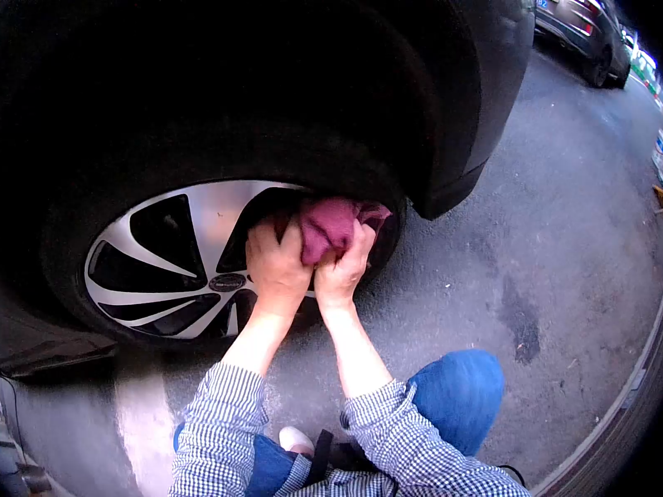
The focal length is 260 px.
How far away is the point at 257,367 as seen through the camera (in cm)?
28.5

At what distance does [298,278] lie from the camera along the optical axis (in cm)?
30.5

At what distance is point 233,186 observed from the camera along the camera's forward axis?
24.4 centimetres

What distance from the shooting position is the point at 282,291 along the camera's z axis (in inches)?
11.92

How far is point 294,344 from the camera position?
2.300ft

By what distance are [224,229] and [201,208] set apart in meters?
0.05

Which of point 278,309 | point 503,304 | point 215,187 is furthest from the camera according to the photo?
point 503,304

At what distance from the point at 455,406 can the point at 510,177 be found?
96.4 cm

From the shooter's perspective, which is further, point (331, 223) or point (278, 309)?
point (278, 309)

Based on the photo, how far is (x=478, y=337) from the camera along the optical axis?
2.043 ft

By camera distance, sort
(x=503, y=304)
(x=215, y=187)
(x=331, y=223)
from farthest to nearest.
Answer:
(x=503, y=304), (x=331, y=223), (x=215, y=187)

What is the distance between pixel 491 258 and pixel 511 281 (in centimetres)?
10.5

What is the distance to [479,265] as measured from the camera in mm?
718

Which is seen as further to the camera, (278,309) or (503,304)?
(503,304)

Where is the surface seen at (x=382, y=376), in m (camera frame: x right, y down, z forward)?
(0.073, 0.175, 0.315)

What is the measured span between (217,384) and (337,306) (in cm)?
18.6

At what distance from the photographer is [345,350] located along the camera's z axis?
331 mm

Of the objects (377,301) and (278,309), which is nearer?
(278,309)

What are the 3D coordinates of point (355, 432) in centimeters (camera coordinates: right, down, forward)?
(4.0, 24.8, 27.9)

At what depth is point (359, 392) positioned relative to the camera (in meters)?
0.30

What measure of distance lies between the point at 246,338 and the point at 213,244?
130 mm

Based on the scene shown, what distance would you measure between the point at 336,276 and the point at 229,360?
174 mm

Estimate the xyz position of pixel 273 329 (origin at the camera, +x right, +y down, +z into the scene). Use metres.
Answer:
(-0.071, 0.103, 0.307)
